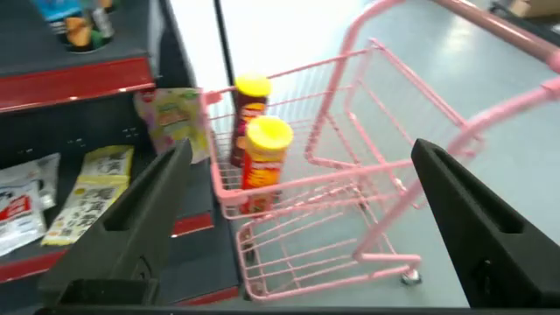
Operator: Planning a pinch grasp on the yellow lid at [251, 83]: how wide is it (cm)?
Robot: Approximately 6.6cm.
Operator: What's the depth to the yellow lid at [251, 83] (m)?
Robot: Approximately 0.525m.
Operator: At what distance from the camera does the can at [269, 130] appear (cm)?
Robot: Approximately 43.3cm.
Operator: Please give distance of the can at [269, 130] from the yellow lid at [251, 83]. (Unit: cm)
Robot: Approximately 13.7cm.
